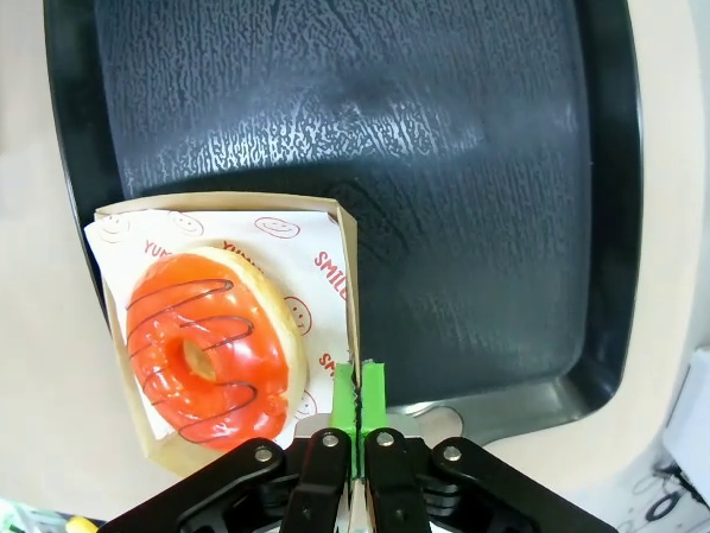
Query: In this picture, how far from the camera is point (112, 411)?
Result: Roughly 25.8 cm from the viewpoint.
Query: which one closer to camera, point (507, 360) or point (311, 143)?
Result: That would be point (311, 143).
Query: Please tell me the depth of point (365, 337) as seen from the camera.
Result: Approximately 23.2 cm.
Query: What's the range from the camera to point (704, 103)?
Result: I'd say 19.3 cm.
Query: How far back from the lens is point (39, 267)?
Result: I'd say 22.2 cm.
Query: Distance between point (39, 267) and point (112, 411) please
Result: 11.2 cm or so.
